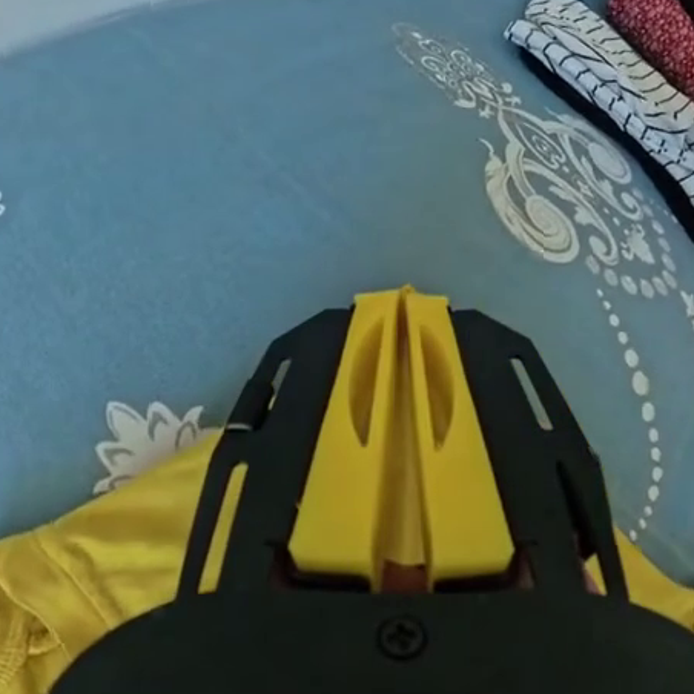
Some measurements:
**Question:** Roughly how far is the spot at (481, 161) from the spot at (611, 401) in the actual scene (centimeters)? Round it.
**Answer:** 22 cm

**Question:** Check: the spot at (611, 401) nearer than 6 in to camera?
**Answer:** no

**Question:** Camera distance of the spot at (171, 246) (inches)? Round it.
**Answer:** 9 in

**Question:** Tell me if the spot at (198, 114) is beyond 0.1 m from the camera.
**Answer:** yes

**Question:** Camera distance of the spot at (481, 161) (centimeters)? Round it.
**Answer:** 33 cm

